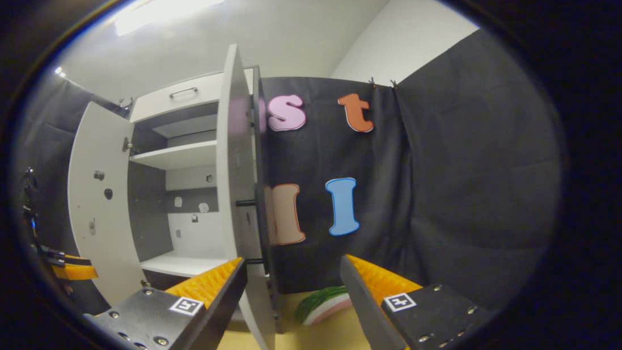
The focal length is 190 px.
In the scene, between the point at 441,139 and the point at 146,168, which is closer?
the point at 146,168

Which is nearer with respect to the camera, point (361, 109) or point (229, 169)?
point (229, 169)

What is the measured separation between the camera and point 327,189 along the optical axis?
2.818ft

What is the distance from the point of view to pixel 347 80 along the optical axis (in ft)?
3.28

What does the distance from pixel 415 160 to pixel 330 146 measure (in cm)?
50.3

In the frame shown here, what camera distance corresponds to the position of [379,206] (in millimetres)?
892

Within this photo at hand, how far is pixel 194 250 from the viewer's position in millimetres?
659

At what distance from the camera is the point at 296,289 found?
0.78m

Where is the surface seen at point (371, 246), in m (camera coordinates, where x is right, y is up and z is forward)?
(0.336, -0.431, 0.882)

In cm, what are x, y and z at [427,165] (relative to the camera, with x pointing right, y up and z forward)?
(62.9, 6.6, 83.4)

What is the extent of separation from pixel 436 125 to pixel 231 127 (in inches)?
37.83

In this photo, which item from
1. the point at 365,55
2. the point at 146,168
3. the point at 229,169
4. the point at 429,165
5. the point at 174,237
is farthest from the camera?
the point at 365,55

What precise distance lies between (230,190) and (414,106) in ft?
3.61

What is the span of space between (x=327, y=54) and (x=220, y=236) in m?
2.42

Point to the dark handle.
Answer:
(246, 202)

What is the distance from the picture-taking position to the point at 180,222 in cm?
66.7

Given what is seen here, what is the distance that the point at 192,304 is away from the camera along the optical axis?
53 mm

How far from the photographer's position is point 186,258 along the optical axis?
1.795ft

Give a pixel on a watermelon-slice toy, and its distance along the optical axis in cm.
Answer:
[324, 304], 53.8 cm
